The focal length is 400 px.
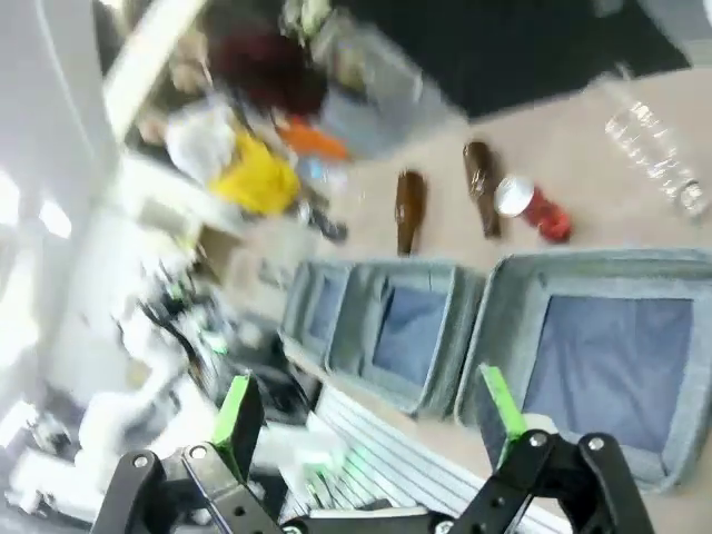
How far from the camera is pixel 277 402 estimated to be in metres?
2.418

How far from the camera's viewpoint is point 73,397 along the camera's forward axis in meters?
4.397

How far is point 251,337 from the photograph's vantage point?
106.39 inches

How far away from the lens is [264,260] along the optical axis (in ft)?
7.805

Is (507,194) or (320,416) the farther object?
(320,416)

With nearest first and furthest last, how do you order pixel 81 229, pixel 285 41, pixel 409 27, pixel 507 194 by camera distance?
pixel 507 194, pixel 409 27, pixel 285 41, pixel 81 229

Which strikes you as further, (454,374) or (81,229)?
(81,229)

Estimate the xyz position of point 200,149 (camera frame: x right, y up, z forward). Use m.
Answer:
(-0.926, 0.746, 2.193)

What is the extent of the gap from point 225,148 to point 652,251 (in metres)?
2.372

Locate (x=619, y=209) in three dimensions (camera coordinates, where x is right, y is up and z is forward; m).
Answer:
(0.333, 0.083, 0.432)

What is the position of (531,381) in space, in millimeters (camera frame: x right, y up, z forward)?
(219, -133, 462)

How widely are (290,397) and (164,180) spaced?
4052 millimetres

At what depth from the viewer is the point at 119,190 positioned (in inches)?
188.64

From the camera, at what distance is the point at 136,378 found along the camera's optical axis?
117.55 inches

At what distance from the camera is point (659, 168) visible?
39.0 cm

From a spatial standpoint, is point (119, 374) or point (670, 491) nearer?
point (670, 491)

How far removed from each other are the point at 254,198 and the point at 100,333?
3806 mm

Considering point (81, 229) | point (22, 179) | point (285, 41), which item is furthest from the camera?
point (81, 229)

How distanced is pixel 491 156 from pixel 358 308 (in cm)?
37.8

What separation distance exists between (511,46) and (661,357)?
1.957 ft

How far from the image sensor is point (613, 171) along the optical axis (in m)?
0.452

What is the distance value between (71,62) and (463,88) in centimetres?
303.2

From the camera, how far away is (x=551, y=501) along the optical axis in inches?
14.93
